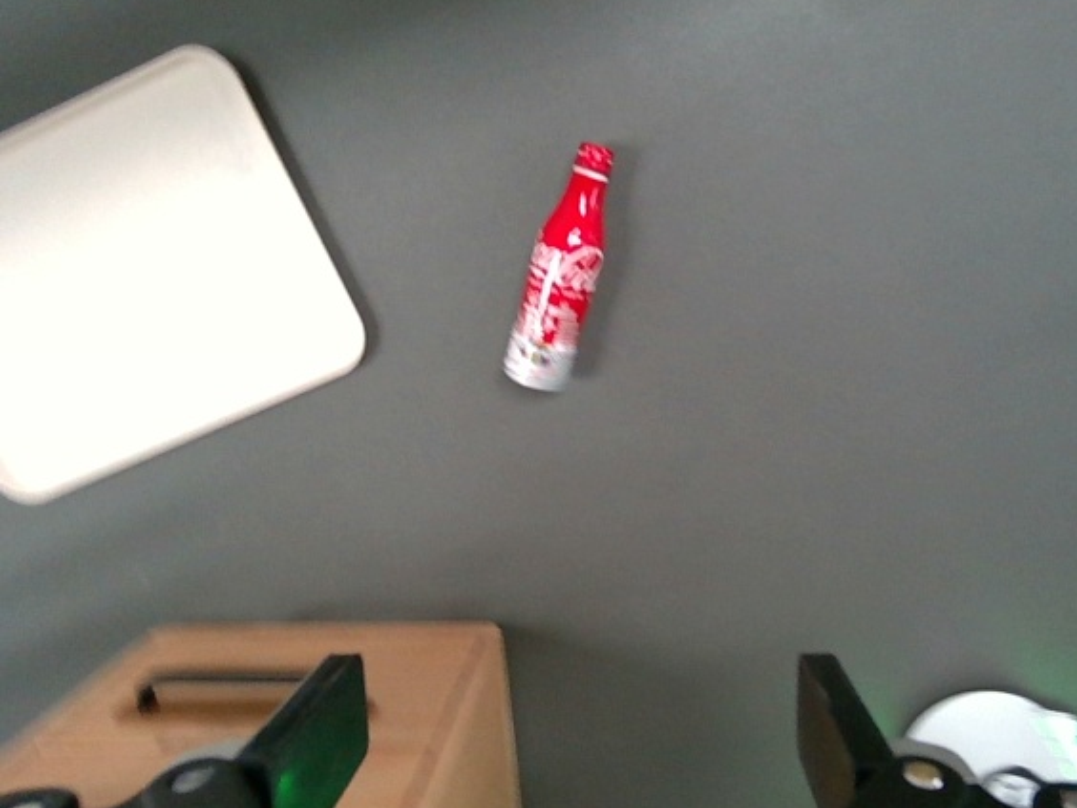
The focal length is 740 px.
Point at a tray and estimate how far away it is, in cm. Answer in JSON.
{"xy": [153, 262], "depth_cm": 60.5}
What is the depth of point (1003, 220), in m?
0.586
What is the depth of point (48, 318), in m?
0.619
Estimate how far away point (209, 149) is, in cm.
58.0
